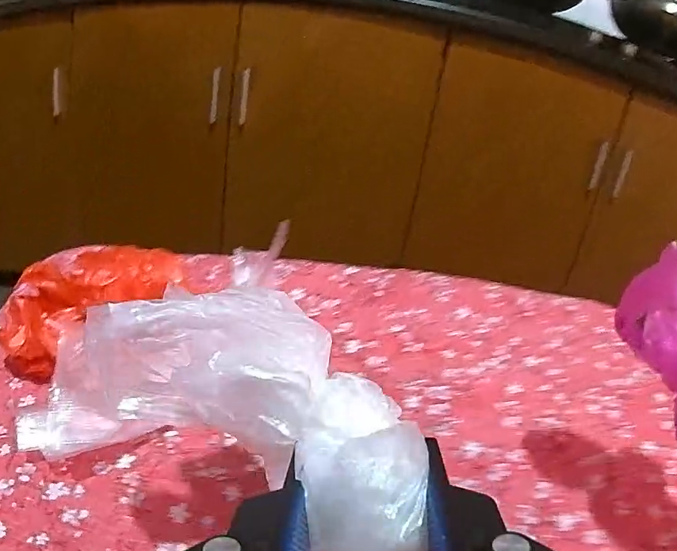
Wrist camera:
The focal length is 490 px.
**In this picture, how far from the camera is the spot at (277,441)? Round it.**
roughly 12 cm

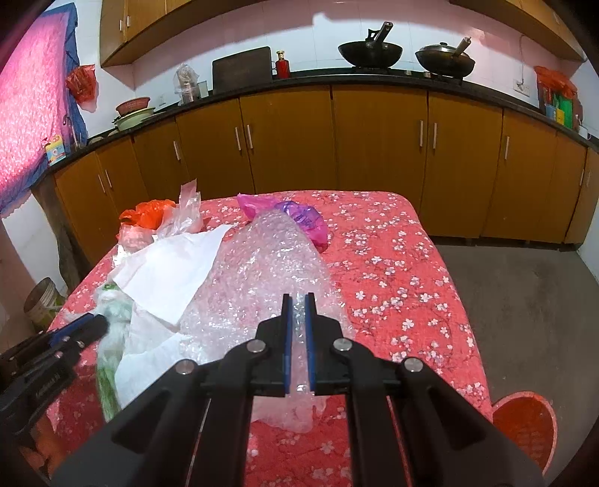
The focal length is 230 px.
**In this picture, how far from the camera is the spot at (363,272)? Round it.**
roughly 24 cm

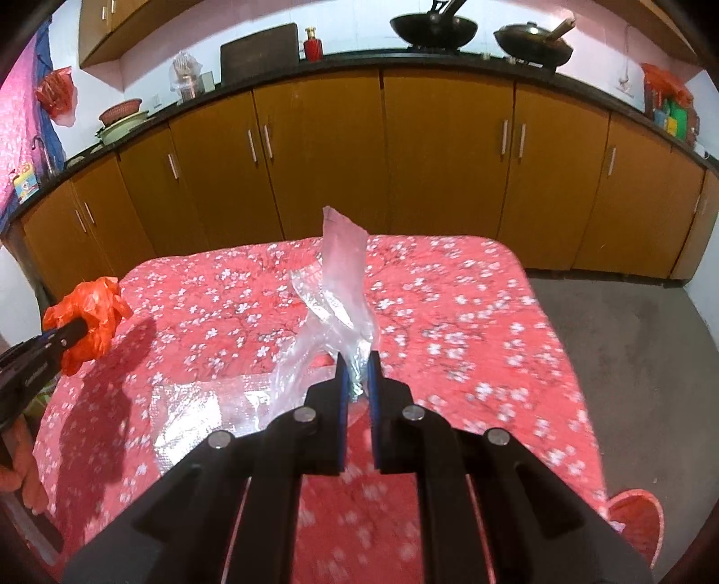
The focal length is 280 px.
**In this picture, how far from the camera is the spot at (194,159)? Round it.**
roughly 78 cm

